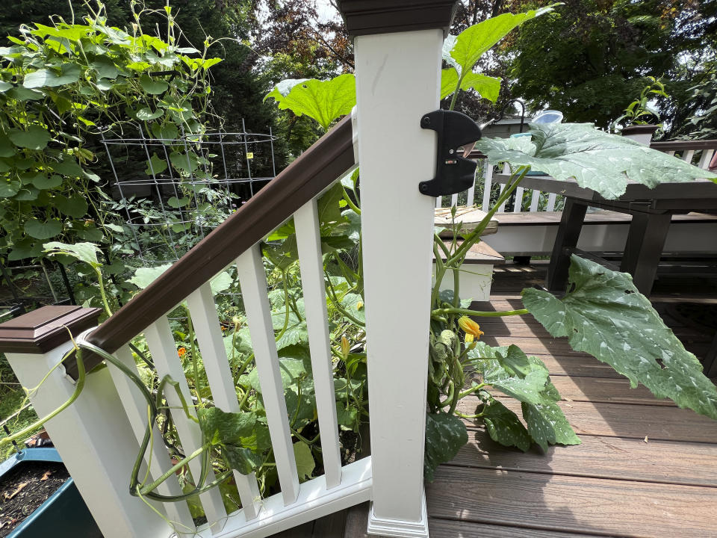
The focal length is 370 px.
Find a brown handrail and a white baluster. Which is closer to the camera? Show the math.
Brown handrail: pixel (228, 239), depth: about 85.0 cm
White baluster: pixel (318, 335), depth: about 94.8 cm
Comparison: 85.0 < 94.8
Closer to the camera: brown handrail
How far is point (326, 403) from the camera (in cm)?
101.8
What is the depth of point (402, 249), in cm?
79.0
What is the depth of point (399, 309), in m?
0.837
